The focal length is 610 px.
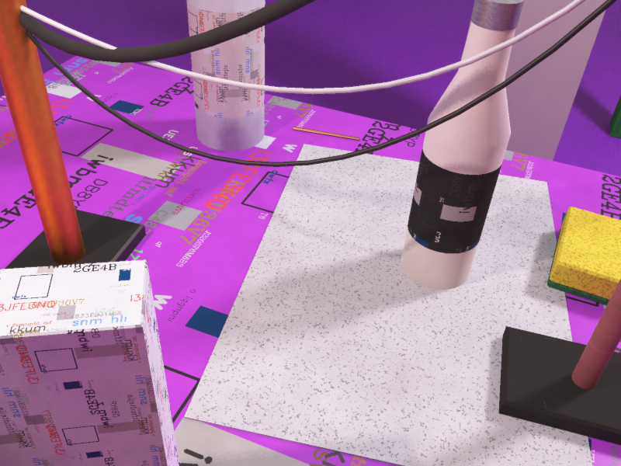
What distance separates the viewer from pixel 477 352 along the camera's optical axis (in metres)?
0.459

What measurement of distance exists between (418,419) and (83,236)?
312mm

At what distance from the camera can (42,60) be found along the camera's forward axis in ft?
7.691

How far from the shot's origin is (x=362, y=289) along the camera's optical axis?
1.658ft

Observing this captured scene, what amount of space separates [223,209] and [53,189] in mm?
172

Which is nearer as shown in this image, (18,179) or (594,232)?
(594,232)

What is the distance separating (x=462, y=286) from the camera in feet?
1.688

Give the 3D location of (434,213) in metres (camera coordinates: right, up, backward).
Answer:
(0.095, 0.015, -0.467)

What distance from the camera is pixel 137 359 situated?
0.251 metres

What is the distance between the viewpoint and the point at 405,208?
59.6 centimetres

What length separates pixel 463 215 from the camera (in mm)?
461

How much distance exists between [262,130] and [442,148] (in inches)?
11.49

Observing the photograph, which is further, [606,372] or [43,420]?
[606,372]

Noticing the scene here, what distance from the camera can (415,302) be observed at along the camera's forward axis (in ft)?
1.629

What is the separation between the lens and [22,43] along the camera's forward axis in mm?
380

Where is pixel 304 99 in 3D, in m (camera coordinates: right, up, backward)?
(-0.021, 0.481, -2.206)

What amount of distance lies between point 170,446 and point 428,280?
261 mm

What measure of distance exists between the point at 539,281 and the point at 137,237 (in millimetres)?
349

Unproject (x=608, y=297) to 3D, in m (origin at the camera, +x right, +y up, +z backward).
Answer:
(0.244, -0.053, -0.499)

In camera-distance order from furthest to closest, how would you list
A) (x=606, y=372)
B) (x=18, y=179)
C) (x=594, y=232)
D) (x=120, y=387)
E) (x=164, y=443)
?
(x=18, y=179) → (x=594, y=232) → (x=606, y=372) → (x=164, y=443) → (x=120, y=387)

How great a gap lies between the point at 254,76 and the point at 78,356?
436 mm

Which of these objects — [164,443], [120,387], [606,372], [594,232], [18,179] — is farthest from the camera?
[18,179]
